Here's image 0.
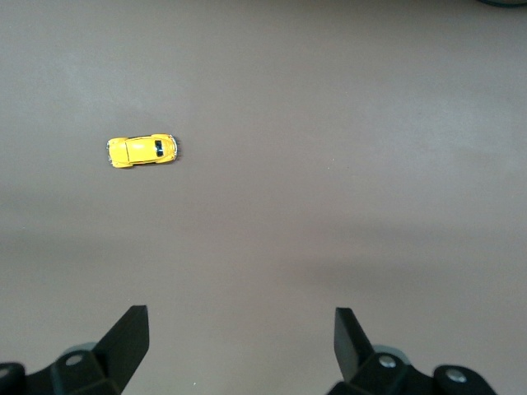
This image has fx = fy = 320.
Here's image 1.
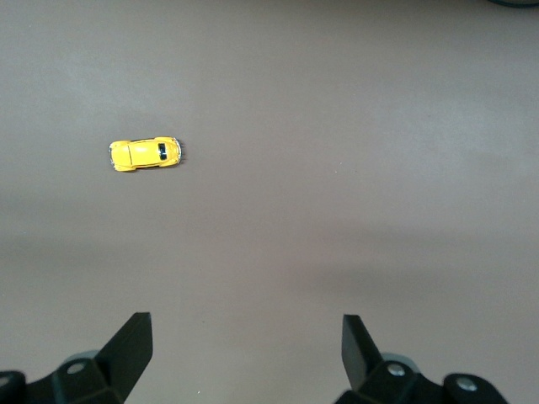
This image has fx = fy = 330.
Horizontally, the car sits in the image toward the left.
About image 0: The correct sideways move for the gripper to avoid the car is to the right.
